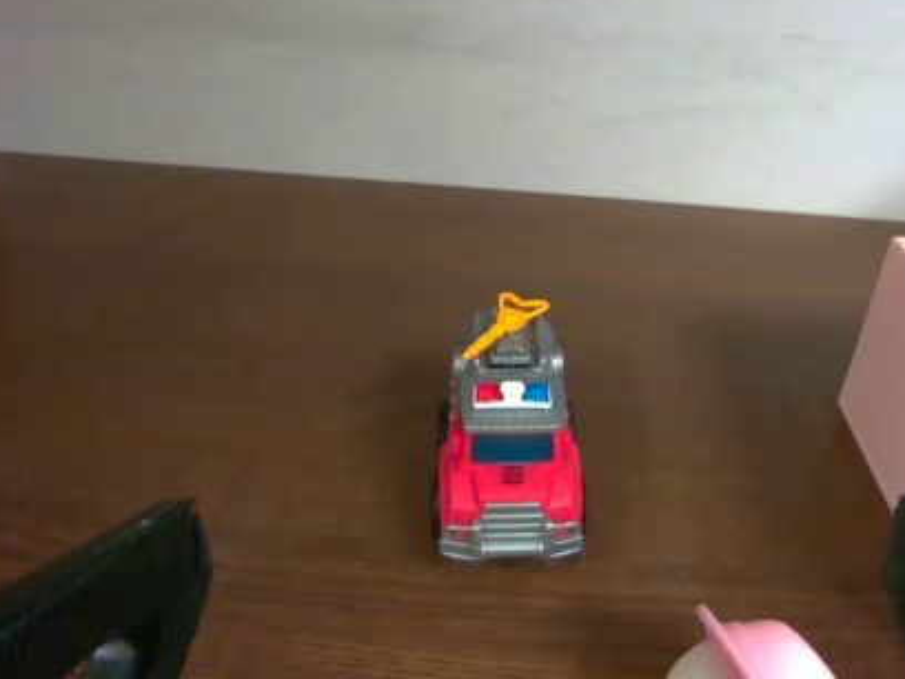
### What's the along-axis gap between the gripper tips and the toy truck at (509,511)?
0.139 m

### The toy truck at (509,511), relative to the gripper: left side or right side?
left

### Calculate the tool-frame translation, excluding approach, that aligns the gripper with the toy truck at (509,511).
left: 0.017 m; down: 0.129 m

